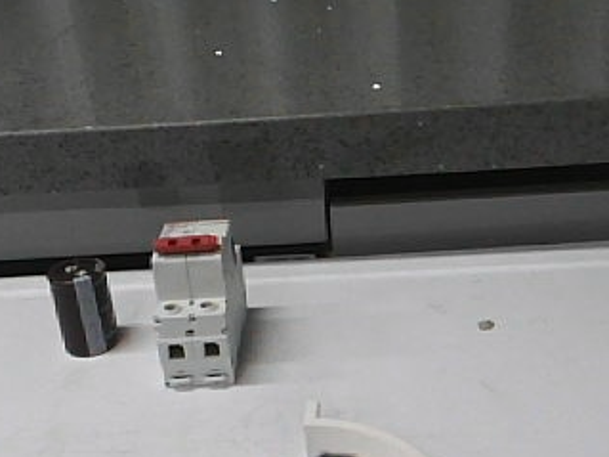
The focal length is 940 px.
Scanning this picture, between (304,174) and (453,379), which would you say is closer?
(453,379)

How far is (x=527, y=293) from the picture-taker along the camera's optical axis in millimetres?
528

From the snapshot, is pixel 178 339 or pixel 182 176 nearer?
pixel 178 339

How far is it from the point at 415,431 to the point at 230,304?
114 millimetres

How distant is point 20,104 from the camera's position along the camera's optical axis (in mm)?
602

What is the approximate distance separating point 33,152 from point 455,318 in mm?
259

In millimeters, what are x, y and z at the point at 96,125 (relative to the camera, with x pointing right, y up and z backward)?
(-120, 59, -548)

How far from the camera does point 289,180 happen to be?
1.871 ft

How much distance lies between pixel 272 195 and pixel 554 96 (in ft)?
0.573

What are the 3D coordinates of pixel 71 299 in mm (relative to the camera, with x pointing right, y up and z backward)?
(-122, -37, -491)

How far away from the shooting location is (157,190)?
0.565m

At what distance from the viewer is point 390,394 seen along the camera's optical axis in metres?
0.451

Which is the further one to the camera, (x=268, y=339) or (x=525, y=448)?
(x=268, y=339)

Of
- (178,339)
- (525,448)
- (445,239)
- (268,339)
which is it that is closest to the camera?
(525,448)

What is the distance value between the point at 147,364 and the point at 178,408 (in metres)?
0.047

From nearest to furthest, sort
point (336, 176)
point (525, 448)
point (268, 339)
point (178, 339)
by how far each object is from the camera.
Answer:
point (525, 448), point (178, 339), point (268, 339), point (336, 176)

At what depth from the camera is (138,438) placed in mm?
435

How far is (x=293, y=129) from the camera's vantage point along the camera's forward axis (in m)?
0.540

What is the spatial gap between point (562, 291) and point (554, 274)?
2.1 centimetres

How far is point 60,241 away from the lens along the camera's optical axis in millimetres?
592

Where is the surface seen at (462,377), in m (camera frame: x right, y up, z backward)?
(0.078, -0.073, -0.459)

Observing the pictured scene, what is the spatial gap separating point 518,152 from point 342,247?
125 millimetres

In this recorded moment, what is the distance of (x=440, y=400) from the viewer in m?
0.443
